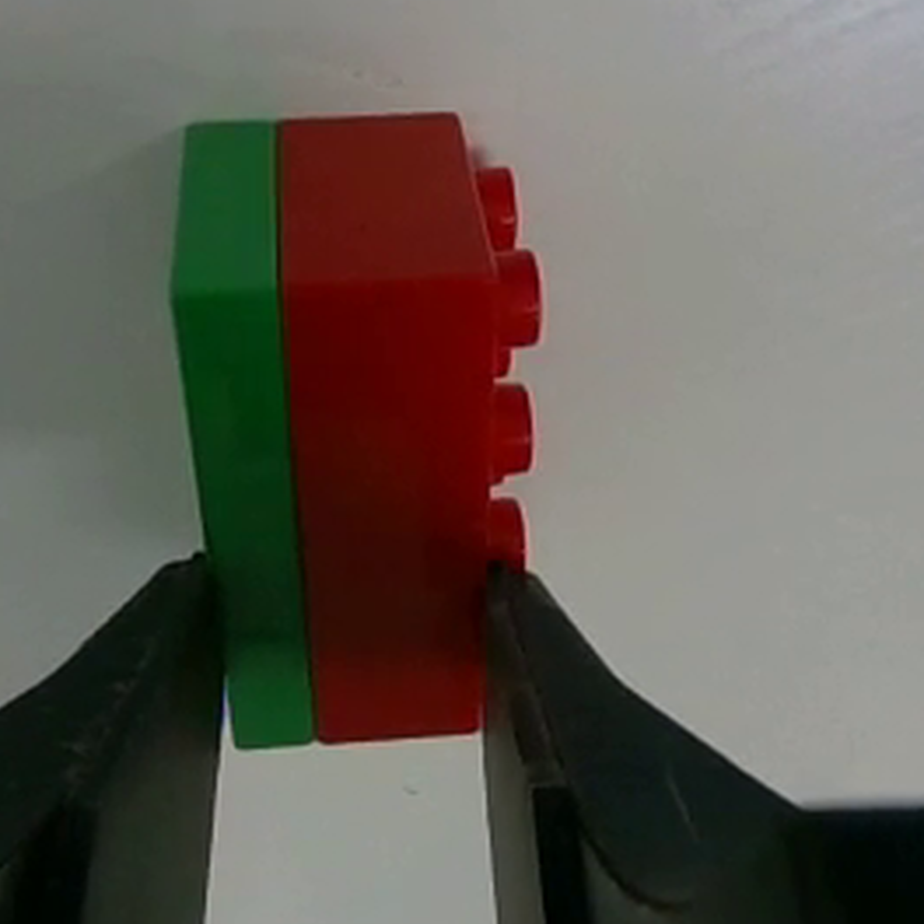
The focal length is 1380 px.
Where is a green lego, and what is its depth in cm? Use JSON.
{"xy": [229, 194], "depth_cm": 13.0}
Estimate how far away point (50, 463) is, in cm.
16.9
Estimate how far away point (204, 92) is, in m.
0.14
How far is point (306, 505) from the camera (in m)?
0.14
